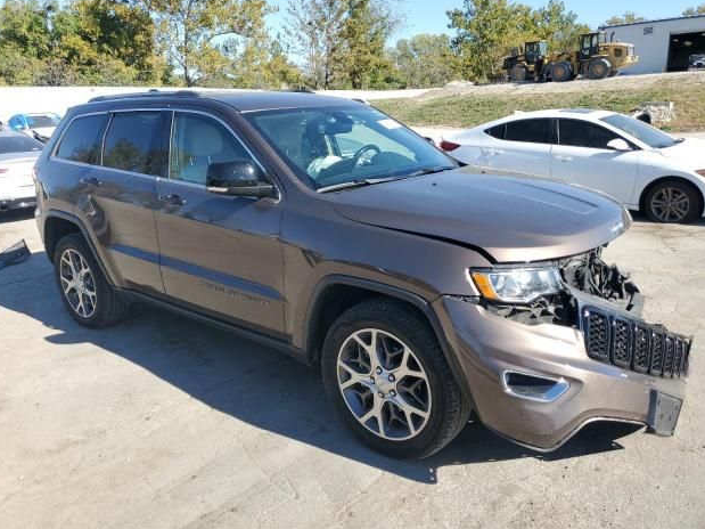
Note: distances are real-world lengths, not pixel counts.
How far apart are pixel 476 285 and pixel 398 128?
211cm

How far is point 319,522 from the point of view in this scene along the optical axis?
2832 mm

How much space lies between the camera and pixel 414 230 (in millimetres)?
2942

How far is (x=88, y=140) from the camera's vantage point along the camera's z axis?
500 cm

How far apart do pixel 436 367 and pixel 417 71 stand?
64.5m

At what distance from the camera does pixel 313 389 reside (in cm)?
408

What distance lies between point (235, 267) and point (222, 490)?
126 cm

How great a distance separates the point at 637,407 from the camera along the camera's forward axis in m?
2.83

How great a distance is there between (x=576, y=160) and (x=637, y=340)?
631 centimetres

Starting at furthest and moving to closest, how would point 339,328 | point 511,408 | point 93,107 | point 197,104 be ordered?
point 93,107 > point 197,104 > point 339,328 > point 511,408

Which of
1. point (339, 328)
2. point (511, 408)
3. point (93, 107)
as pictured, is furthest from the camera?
point (93, 107)

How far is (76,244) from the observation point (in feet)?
16.7

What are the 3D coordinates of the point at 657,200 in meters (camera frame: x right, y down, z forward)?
(3.98, -0.84, 8.23)

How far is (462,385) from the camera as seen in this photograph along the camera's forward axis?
2816 mm

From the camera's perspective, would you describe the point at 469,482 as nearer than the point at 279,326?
Yes

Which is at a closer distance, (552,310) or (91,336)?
(552,310)

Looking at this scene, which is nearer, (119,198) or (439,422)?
(439,422)

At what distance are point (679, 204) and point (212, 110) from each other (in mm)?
6558

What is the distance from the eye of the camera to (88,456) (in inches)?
135

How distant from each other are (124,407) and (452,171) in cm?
254

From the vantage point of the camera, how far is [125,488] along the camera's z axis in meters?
3.14

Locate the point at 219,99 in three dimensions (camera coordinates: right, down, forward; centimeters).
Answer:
(-84, -104, 401)

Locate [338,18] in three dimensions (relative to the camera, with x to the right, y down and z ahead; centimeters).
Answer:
(-99, -1788, 4603)
